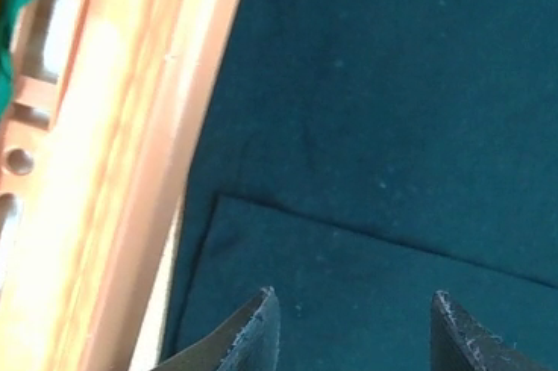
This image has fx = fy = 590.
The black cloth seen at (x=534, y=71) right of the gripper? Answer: yes
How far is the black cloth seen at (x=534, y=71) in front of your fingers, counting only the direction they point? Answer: 0.171 meters
